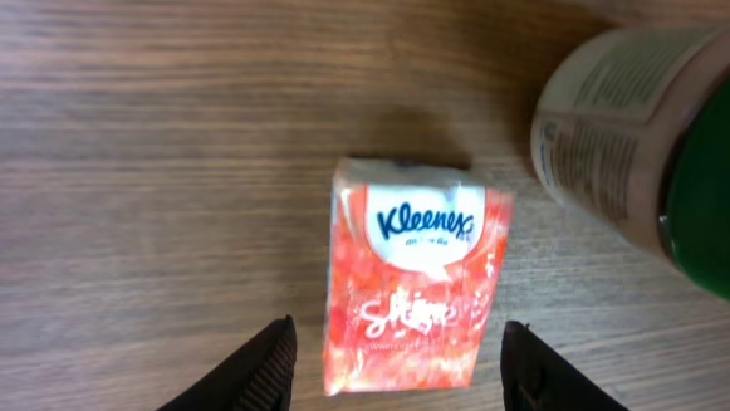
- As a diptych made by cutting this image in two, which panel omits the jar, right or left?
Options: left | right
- left
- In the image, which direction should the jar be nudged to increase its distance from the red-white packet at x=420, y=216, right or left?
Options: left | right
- right
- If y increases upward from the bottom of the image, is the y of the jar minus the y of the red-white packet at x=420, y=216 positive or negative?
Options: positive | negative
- positive
